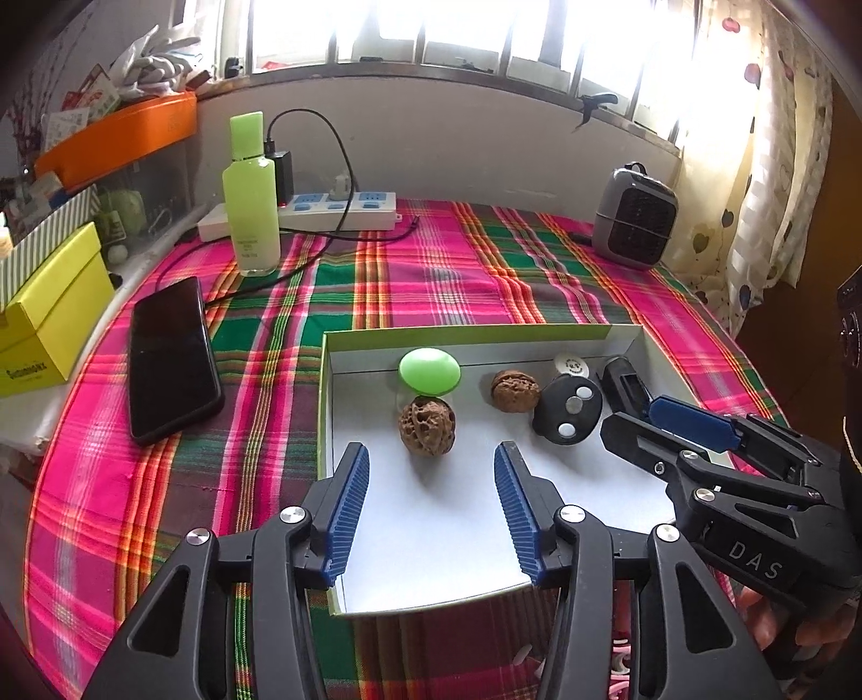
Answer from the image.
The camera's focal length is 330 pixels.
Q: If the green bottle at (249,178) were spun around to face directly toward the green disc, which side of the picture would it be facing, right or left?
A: right
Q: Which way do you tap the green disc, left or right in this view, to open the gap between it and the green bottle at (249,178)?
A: right
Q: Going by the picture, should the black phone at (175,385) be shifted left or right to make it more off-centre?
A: left
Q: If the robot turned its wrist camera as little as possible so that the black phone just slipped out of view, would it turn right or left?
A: right
